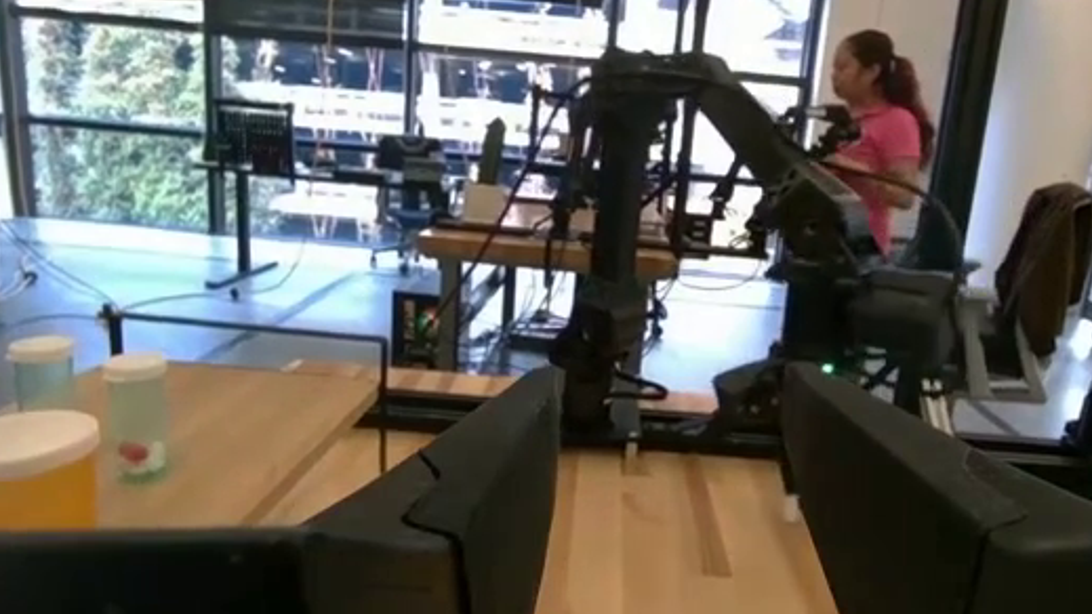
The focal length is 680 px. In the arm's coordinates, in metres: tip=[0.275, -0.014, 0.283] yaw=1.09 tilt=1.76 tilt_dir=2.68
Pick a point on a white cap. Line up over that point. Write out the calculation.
White cap: pixel (13, 446)
Spot straight below the gripper: below the picture
Gap right in the picture ≈ -0.210 m
Gap up in the picture ≈ 0.116 m
Picture right, in the arm's axes = (cos(yaw), sin(yaw)) = (cos(1.09), sin(1.09)) = (0.462, 0.887)
Picture up, in the arm's axes = (-sin(yaw), cos(yaw)) = (-0.887, 0.462)
Move = gap right * picture right + gap up * picture up = -0.210 * (0.462, 0.887) + 0.116 * (-0.887, 0.462) = (-0.200, -0.133) m
New position = tip + move = (0.275, -0.014) + (-0.200, -0.133) = (0.075, -0.147) m
Length of the move = sqrt((-0.200)^2 + (-0.133)^2) = 0.240 m
Lined up already (within 0.02 m)? 0.240 >= 0.02, so no
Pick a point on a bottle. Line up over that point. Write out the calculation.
Bottle: pixel (133, 373)
Spot straight below the gripper: below the picture
Gap right in the picture ≈ -0.235 m
Gap up in the picture ≈ 0.210 m
Picture right, in the arm's axes = (cos(yaw), sin(yaw)) = (cos(1.09), sin(1.09)) = (0.462, 0.887)
Picture up, in the arm's axes = (-sin(yaw), cos(yaw)) = (-0.887, 0.462)
Move = gap right * picture right + gap up * picture up = -0.235 * (0.462, 0.887) + 0.210 * (-0.887, 0.462) = (-0.295, -0.111) m
New position = tip + move = (0.275, -0.014) + (-0.295, -0.111) = (-0.020, -0.125) m
Length of the move = sqrt((-0.295)^2 + (-0.111)^2) = 0.315 m
Lined up already (within 0.02 m)? 0.315 >= 0.02, so no
